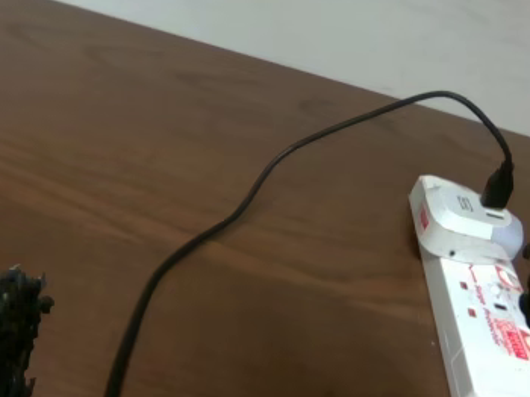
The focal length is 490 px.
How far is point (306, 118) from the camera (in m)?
0.487
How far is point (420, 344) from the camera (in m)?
0.291
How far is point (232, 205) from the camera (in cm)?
35.8
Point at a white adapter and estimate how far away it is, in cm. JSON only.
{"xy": [470, 235], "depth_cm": 32.8}
